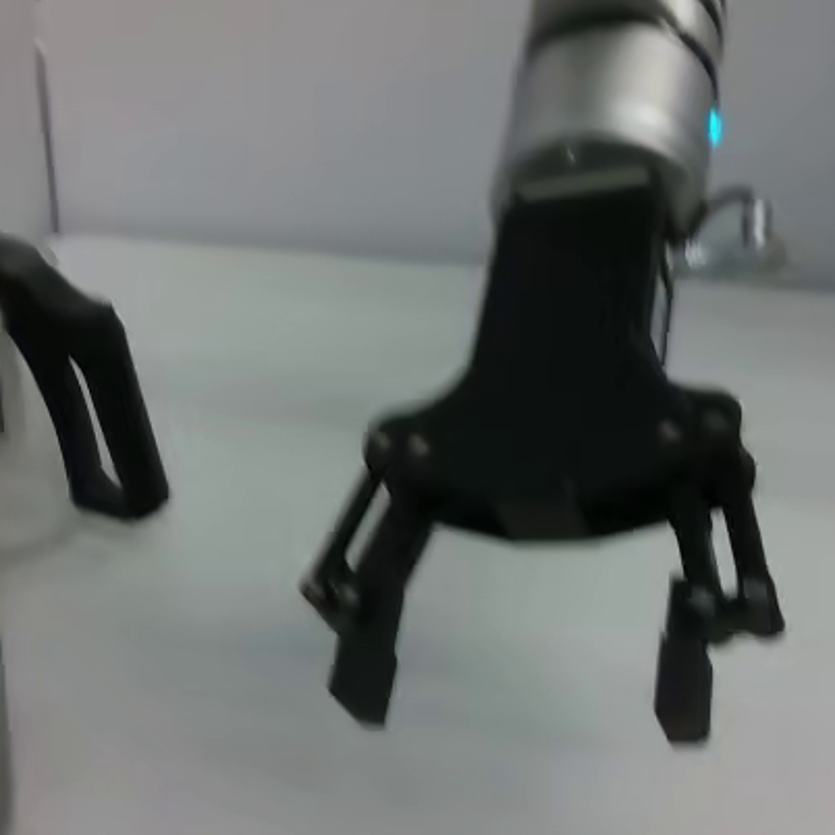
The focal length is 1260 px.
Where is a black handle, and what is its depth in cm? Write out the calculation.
Location: (65, 331)
Edges: (15, 238), (147, 516)
Size in pixels = √((147 - 15)² + (516 - 238)²) = 308 px
Real size ≈ 12.0 cm
Depth = focal length · real size / size in pixels = 1260 · 12.0 / 308 = 49.1 cm
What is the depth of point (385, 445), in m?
0.317
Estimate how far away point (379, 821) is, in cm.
38.5
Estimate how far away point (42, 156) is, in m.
0.876
